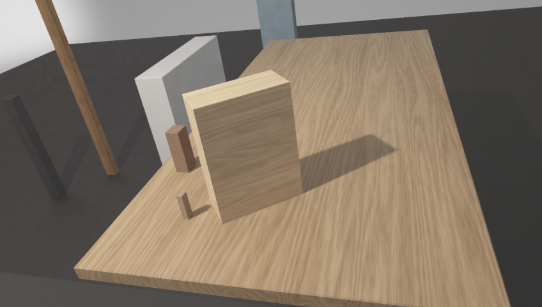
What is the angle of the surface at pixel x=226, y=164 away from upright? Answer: roughly 0 deg
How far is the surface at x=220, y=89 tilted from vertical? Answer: roughly 90 deg
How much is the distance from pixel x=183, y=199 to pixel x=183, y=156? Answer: roughly 17.3 cm
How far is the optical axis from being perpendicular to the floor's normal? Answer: roughly 30 deg
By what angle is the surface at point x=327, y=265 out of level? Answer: roughly 0 deg
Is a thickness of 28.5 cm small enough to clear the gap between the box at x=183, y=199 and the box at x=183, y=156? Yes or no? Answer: no
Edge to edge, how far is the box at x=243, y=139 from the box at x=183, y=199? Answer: roughly 4.2 cm
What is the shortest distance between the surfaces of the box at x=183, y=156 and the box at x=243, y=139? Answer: roughly 13.8 cm
